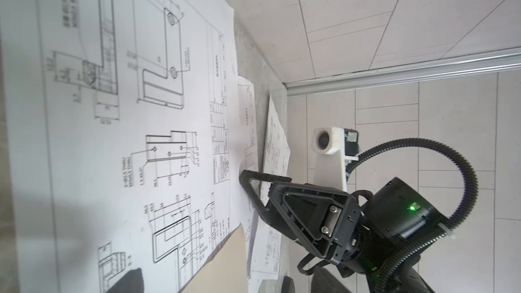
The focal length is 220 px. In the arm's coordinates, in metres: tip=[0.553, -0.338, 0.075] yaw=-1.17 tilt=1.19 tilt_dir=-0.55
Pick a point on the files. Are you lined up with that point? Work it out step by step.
Files: at (116, 118)
Where the gripper would land, going straight down: (125, 258)
Error right in the picture ≈ -0.012 m
Error up in the picture ≈ 0.071 m
Picture right, in the arm's axes = (cos(yaw), sin(yaw)) = (cos(-1.17), sin(-1.17)) = (0.390, -0.921)
Picture up, in the arm's axes = (-sin(yaw), cos(yaw)) = (0.921, 0.390)
Move = error right × picture right + error up × picture up = -0.012 × (0.390, -0.921) + 0.071 × (0.921, 0.390) = (0.061, 0.039) m
New position = tip + move = (0.553, -0.338) + (0.061, 0.039) = (0.614, -0.299) m
Distance to move = √(0.061² + 0.039²) = 0.072 m
Lined up (within 0.02 m)? 0.072 ≥ 0.02, so no
